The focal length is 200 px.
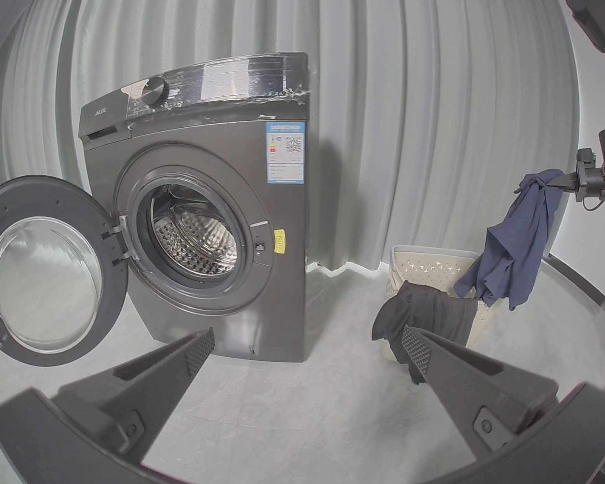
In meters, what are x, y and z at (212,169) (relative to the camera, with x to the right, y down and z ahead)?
(-0.179, -0.141, 0.362)

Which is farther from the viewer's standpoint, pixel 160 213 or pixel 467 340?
pixel 160 213

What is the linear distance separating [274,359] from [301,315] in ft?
0.818

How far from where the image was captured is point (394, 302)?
1.625ft

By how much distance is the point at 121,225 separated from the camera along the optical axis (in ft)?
1.385

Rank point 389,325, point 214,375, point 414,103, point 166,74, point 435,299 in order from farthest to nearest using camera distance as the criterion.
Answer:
point 414,103
point 214,375
point 389,325
point 435,299
point 166,74

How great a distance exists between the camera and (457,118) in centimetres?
73.8

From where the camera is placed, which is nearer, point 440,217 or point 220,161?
point 220,161

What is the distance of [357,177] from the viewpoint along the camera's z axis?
954mm

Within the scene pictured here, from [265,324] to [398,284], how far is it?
0.399 meters

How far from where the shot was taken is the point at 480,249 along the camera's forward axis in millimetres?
1083

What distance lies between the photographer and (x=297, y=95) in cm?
28.4

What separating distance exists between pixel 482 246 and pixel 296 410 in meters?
1.420

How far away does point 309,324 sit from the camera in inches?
32.08

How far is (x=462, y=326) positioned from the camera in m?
0.446

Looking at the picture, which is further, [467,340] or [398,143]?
[398,143]

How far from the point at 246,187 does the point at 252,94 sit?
0.171 metres

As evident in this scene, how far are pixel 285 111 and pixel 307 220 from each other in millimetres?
209

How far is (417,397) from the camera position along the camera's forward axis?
1.636 ft

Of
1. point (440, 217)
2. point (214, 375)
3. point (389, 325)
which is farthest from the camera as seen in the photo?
point (440, 217)

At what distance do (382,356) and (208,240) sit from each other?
2.589ft

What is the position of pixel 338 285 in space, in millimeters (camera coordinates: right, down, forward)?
(188, 229, 1048)

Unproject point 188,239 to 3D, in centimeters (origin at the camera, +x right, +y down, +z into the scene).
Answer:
(-45.6, -0.6, 74.0)
